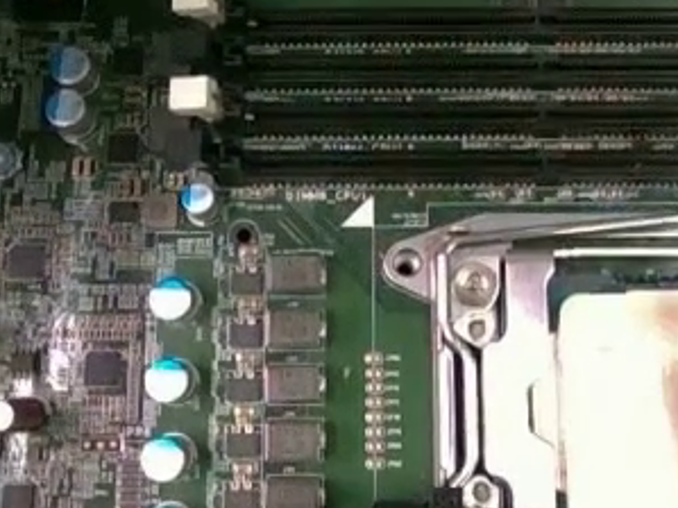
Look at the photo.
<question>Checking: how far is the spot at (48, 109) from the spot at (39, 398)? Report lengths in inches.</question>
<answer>2.2 in</answer>
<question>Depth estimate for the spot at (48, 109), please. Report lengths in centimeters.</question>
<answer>17.6 cm</answer>
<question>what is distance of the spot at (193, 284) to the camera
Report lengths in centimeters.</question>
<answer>17.7 cm</answer>
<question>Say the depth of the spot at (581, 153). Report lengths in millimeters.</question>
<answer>178 mm</answer>
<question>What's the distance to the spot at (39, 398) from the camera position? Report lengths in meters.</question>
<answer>0.175 m</answer>
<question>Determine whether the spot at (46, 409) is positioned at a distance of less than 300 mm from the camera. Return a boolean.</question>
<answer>true</answer>
